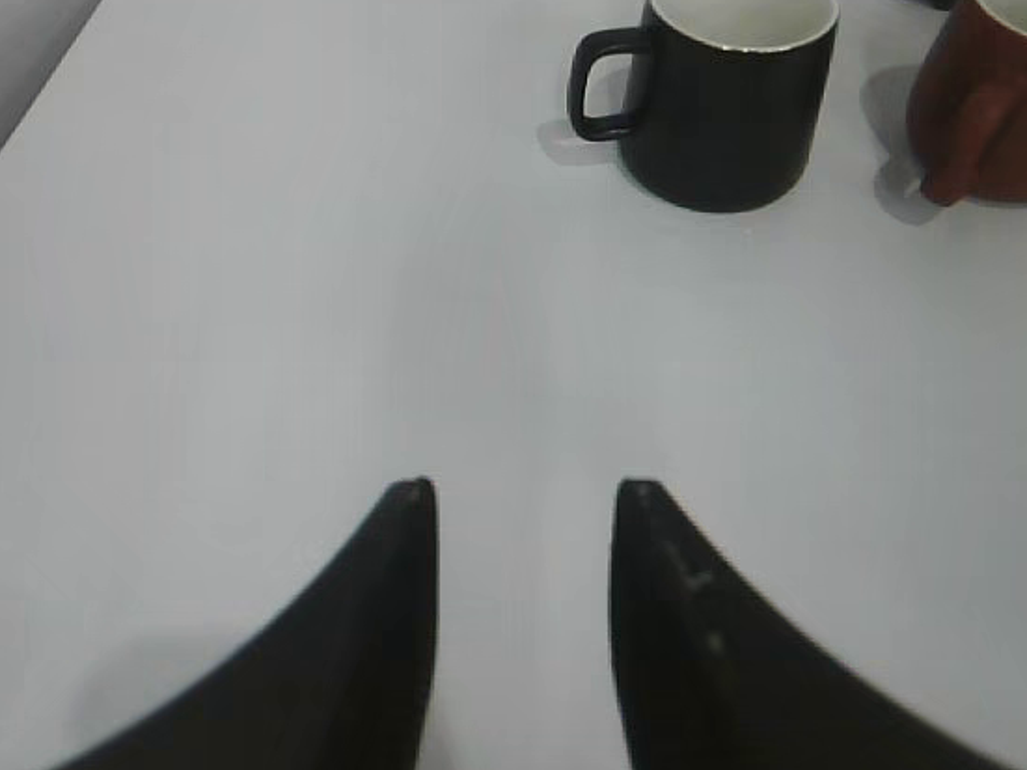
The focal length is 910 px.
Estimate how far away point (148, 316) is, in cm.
37.7
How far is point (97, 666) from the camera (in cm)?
28.3
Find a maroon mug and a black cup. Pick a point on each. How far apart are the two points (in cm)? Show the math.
Maroon mug: at (1018, 77), depth ≈ 37.9 cm
Black cup: at (729, 77), depth ≈ 37.6 cm
Offset across the image ≈ 11.9 cm
Depth offset = 37.9 - 37.6 = 0.3 cm
Distance = √(offset across the image² + depth offset²) = √(11.9² + 0.3²) = 11.9 cm
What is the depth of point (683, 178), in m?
0.415
